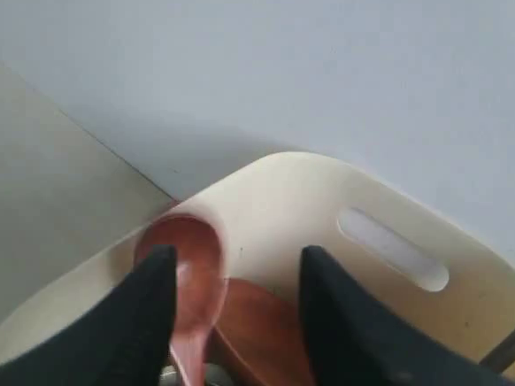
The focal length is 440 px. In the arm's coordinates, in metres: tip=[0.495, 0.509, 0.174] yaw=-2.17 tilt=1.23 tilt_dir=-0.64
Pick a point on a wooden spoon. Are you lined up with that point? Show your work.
Wooden spoon: at (257, 342)
Where the gripper would land if lowered vertically: below the picture
Offset right in the picture: about 0.033 m
Offset up in the picture: about 0.053 m
Picture right, in the arm's axes = (cos(yaw), sin(yaw)) = (cos(-2.17), sin(-2.17)) = (-0.564, -0.826)
Picture up, in the arm's axes = (-sin(yaw), cos(yaw)) = (0.826, -0.564)
Move = offset right * picture right + offset up * picture up = 0.033 * (-0.564, -0.826) + 0.053 * (0.826, -0.564) = (0.025, -0.057) m
New position = tip + move = (0.495, 0.509) + (0.025, -0.057) = (0.520, 0.452) m
Distance to move = sqrt(0.025^2 + (-0.057)^2) = 0.062 m
Lined up (within 0.02 m)? 0.062 >= 0.02, so no
